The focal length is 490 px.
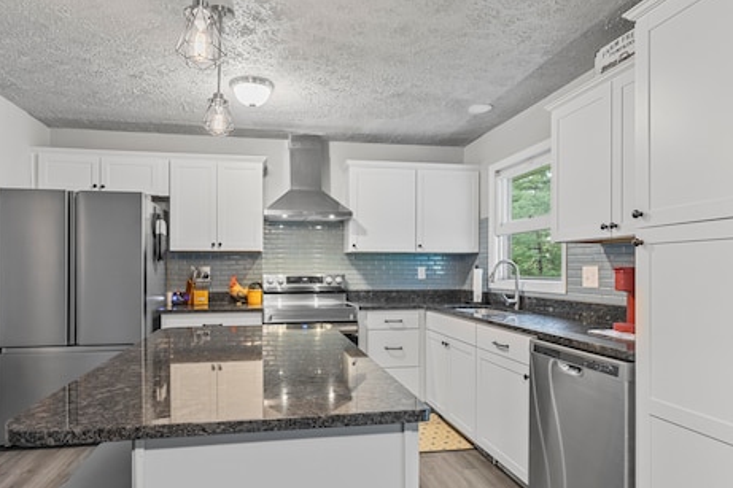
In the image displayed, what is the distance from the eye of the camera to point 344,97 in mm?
3745

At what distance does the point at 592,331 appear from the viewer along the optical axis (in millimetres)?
2592

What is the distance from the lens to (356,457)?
3.73 feet

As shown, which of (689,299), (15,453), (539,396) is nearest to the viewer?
(689,299)

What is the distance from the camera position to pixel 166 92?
357cm

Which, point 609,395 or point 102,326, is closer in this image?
point 609,395

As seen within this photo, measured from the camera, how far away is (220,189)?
432 centimetres

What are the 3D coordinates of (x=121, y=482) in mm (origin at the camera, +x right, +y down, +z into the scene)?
(-653, 636, 1219)

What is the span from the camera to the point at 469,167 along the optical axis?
4.83 meters

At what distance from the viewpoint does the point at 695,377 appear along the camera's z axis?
1654 millimetres

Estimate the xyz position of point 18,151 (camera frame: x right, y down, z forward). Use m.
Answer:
(-2.78, -0.73, 3.79)

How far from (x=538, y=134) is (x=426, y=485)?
107 inches

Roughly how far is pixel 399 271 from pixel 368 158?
119 cm

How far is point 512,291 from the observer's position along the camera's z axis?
13.8ft

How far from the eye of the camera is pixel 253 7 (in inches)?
96.8

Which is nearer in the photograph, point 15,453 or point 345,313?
point 15,453

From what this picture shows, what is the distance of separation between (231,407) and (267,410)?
93 millimetres

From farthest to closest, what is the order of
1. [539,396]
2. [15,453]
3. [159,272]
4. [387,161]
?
[387,161] → [159,272] → [15,453] → [539,396]

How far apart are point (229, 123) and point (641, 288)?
187 cm

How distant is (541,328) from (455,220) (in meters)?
2.23

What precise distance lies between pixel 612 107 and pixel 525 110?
5.77ft

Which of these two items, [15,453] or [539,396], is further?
[15,453]

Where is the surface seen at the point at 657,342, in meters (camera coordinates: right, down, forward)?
(1.05, 0.36, 1.81)
